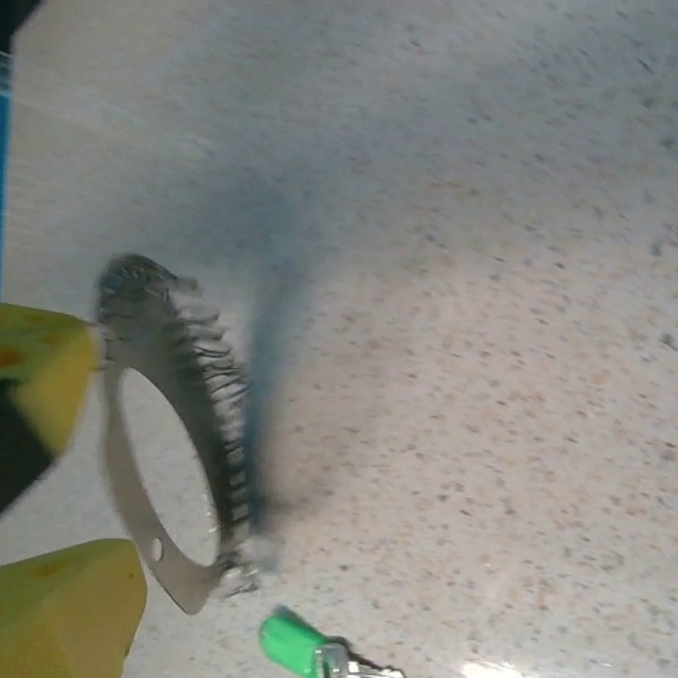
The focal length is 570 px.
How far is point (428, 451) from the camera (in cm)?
24.8
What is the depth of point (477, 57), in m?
0.24
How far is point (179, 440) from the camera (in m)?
0.38
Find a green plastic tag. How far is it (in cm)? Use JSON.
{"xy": [290, 640], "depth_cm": 28.7}
